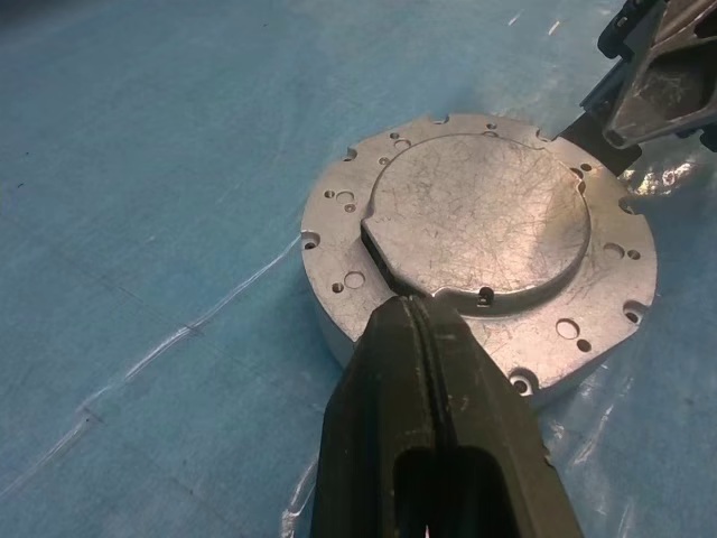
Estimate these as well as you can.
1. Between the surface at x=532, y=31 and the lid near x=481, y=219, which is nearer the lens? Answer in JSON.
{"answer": "lid near x=481, y=219"}
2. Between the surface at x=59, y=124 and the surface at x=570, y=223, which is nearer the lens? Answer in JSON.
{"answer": "surface at x=570, y=223"}
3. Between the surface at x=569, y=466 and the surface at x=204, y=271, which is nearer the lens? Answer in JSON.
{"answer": "surface at x=569, y=466"}
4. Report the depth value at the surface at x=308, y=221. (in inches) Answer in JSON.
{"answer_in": 5.0}
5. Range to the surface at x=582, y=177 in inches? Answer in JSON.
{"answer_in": 5.1}
